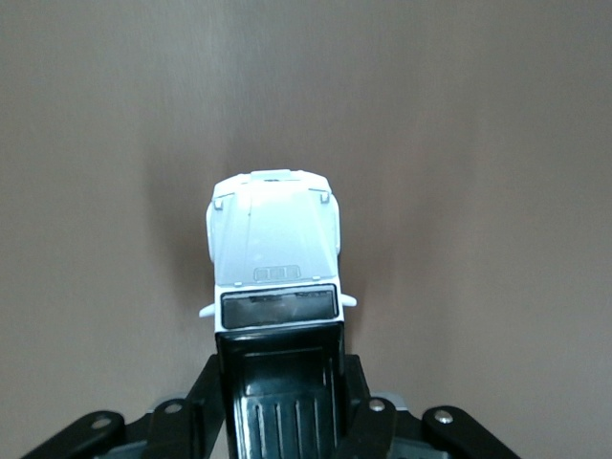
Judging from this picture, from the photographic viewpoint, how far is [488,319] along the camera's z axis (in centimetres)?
18.5

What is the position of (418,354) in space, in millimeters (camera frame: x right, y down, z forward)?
(54, 60, 183)

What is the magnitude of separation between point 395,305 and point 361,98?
0.10 meters

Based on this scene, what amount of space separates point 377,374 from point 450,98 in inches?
5.30

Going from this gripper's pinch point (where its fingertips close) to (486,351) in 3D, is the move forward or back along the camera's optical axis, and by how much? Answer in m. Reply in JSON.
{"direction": "forward", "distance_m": 0.023}

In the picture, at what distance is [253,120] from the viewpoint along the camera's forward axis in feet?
0.52

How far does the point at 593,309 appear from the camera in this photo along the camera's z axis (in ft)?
0.62

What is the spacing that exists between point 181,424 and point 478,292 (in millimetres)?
144

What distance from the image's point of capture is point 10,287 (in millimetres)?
158

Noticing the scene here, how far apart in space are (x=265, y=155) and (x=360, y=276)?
0.231 ft

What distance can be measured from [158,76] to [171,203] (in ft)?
0.17

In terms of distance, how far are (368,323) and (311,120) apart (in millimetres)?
98

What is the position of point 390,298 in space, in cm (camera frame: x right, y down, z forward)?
(3.9, 3.1, 17.7)

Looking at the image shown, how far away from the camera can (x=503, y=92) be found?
16.8cm

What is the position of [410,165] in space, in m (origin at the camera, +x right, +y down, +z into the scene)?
(0.046, -0.031, 0.168)

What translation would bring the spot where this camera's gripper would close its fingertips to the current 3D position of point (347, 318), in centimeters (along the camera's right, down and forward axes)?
(2.9, -2.2, 1.2)

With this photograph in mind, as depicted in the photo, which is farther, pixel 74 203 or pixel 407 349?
pixel 407 349

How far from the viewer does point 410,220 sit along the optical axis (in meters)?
0.17

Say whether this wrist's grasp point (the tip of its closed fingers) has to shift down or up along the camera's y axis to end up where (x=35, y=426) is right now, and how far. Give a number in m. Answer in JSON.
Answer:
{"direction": "down", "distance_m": 0.026}

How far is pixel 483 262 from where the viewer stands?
18.0 cm

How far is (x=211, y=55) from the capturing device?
0.15 meters

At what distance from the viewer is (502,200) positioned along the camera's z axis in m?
0.18

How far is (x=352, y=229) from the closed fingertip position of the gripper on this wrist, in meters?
0.07
